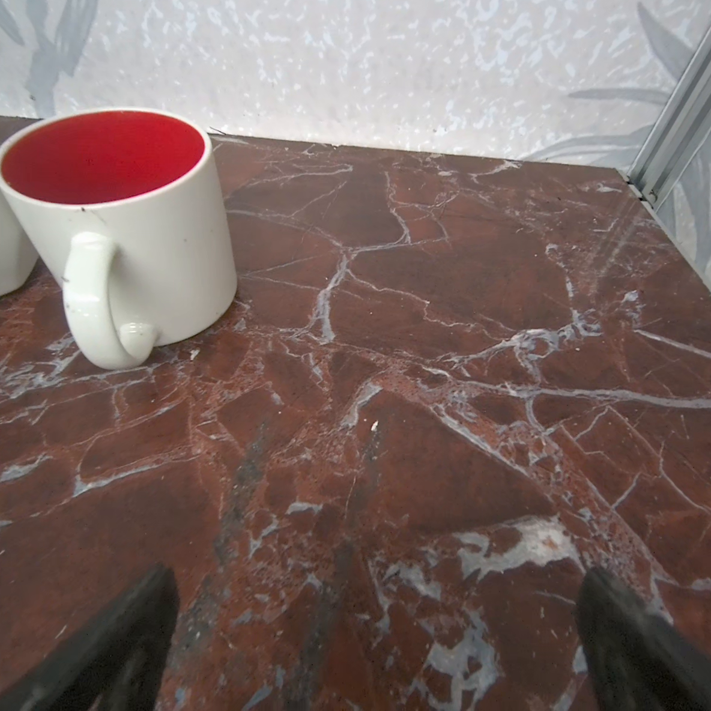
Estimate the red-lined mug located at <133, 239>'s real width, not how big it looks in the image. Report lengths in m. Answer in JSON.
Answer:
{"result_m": 0.081}
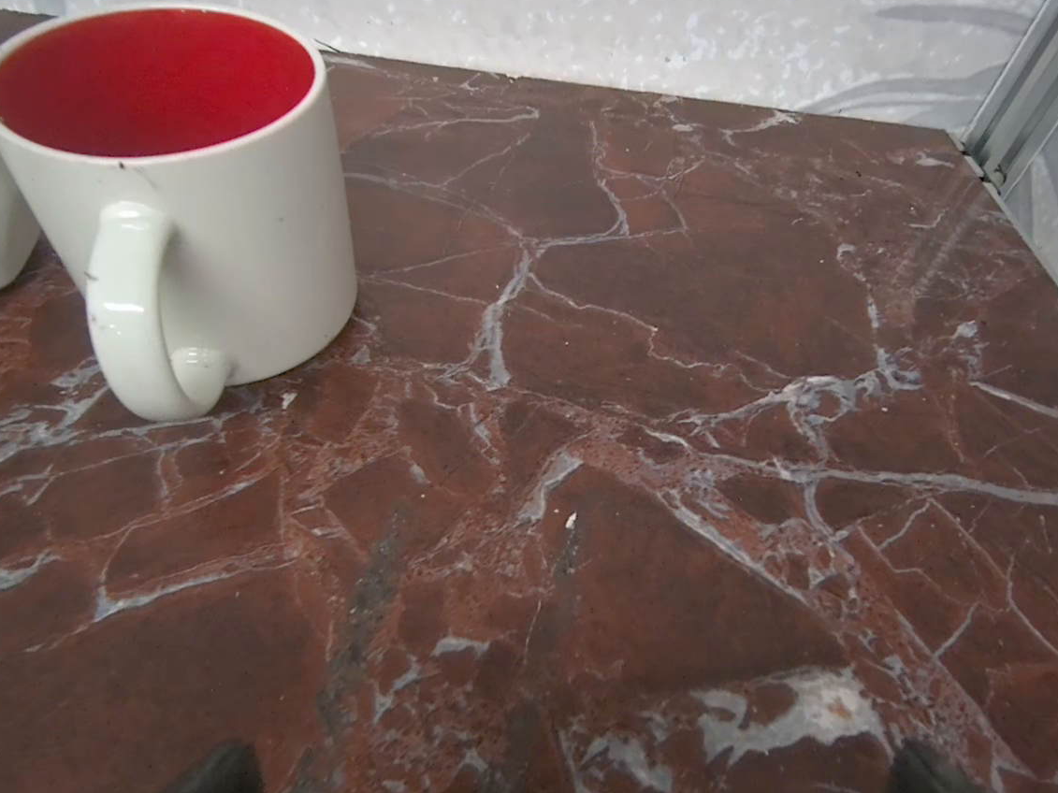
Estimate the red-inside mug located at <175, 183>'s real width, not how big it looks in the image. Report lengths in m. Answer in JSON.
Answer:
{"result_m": 0.081}
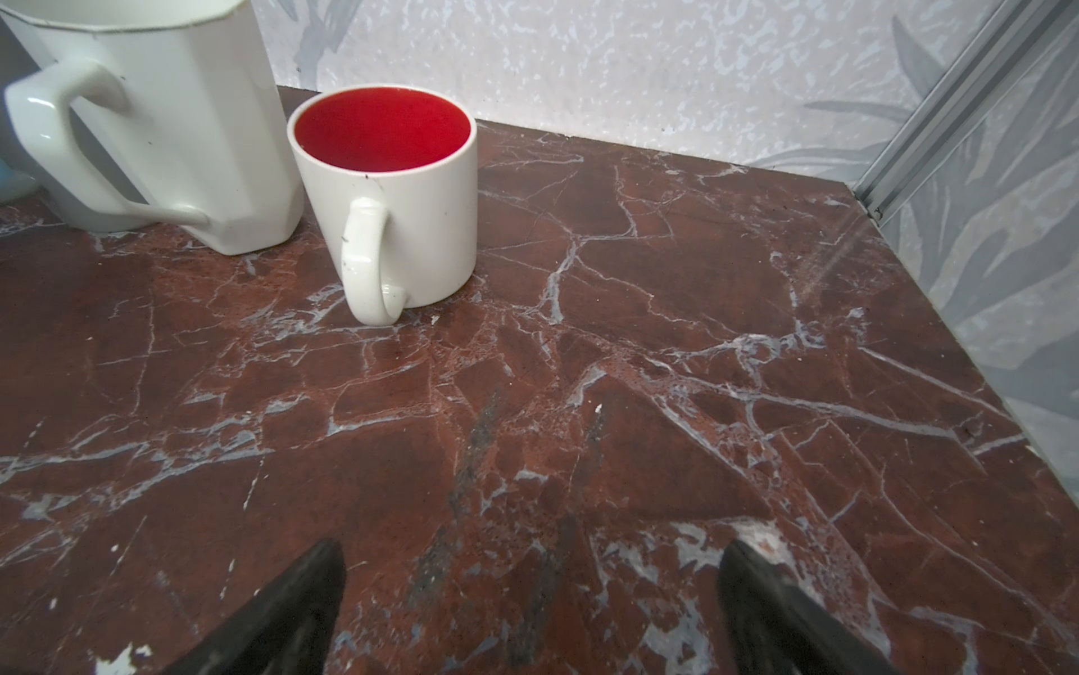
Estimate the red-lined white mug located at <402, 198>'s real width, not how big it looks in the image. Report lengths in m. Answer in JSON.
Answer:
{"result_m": 0.079}
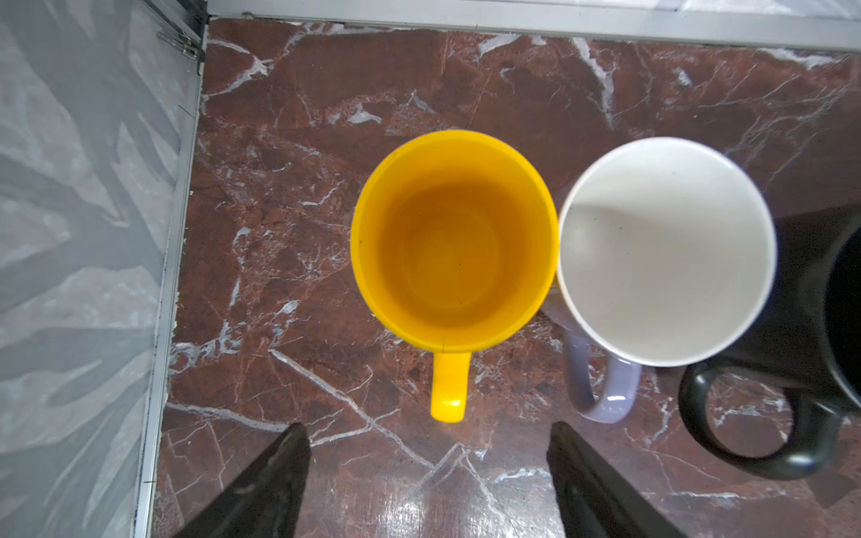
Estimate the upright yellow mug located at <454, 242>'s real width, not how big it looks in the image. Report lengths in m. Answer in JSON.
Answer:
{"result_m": 0.078}
